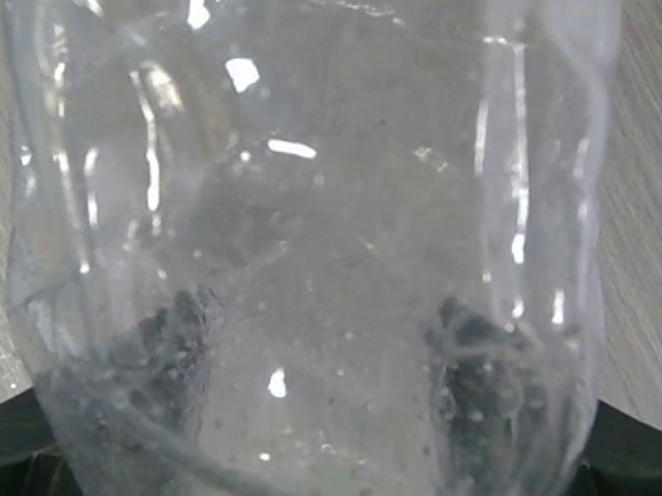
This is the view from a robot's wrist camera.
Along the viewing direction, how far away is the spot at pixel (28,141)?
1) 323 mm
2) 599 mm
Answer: 1
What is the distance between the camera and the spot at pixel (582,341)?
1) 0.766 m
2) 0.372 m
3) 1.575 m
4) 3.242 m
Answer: 2
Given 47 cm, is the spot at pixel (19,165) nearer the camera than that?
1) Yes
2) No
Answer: 1
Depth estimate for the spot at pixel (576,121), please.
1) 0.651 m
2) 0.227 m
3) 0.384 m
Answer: 3
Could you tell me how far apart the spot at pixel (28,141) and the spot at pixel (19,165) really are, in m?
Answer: 0.012 m.
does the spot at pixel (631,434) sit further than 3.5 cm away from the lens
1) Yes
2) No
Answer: 1
